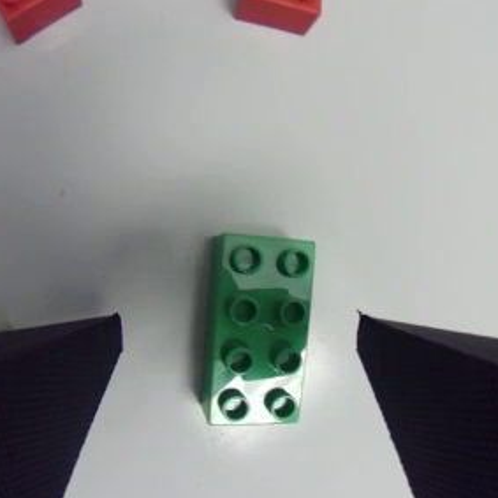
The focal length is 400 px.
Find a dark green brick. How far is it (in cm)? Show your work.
Position in the image: (257, 329)
Endpoints: (206, 327), (306, 335)
Size in the image = √((306 − 206)² + (335 − 327)²) = 100 px
Physical size ≈ 3.2 cm
Distance = focal length × physical size / size in the image = 400 × 3.2 / 100 = 12.8 cm
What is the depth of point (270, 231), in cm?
14.7
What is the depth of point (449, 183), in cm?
17.1
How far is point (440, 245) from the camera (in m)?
0.167
